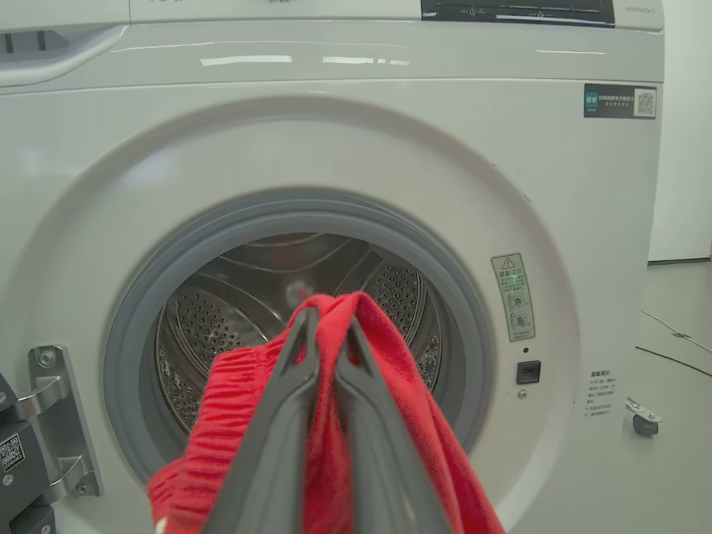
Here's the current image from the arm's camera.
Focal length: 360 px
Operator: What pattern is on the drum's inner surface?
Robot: It has many small round holes.
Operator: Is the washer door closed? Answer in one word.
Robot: No
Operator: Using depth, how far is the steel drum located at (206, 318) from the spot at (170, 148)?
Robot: about 46.7 centimetres
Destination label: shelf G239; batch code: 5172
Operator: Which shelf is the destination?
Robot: The destination is shelf G239.
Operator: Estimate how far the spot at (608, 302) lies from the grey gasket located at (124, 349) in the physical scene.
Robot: about 39.3 centimetres
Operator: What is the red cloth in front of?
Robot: The open washing machine
